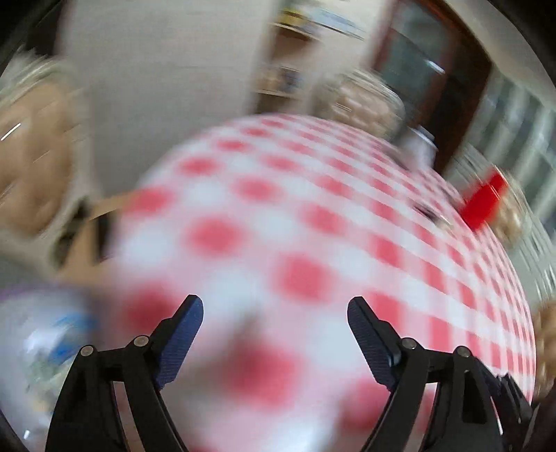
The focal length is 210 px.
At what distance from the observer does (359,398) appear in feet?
0.459

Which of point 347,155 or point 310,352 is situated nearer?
point 310,352

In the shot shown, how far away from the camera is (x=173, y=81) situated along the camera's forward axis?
0.604m

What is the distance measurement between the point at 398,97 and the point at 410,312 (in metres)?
1.697

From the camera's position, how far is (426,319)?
0.698 feet

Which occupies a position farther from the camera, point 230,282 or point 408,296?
point 408,296

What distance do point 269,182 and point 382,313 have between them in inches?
9.48

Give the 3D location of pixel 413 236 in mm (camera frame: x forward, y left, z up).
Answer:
(331, -252, 6)

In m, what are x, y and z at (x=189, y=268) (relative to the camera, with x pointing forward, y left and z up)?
(0.192, 0.082, -0.027)

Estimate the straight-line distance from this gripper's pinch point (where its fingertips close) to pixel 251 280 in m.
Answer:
0.074

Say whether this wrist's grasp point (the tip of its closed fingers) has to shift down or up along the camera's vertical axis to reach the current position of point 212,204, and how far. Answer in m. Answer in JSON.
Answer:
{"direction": "up", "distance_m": 0.078}

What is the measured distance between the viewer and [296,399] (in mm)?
135

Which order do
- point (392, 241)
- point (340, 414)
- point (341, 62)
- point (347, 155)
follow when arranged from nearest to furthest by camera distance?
point (340, 414) < point (392, 241) < point (347, 155) < point (341, 62)

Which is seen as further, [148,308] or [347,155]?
[347,155]

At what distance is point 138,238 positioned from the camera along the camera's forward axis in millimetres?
197

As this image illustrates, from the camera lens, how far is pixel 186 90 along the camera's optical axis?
650mm

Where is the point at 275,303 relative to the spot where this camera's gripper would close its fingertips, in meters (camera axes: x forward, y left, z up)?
(0.060, -0.001, -0.024)

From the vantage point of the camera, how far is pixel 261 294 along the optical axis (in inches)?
7.62

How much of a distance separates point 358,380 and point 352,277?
11.7 centimetres

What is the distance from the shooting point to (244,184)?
302 mm

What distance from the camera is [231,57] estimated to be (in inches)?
23.14

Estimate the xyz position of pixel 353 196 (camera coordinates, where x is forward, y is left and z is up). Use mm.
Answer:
(359, -141, 76)

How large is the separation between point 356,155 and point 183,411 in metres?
0.618

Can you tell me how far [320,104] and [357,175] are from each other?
0.936m

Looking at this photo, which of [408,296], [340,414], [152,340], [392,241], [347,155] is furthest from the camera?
[347,155]

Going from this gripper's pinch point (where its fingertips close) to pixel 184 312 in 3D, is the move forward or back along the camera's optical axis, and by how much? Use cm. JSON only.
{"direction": "back", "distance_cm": 3.6}

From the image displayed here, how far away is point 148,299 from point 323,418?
0.180 meters
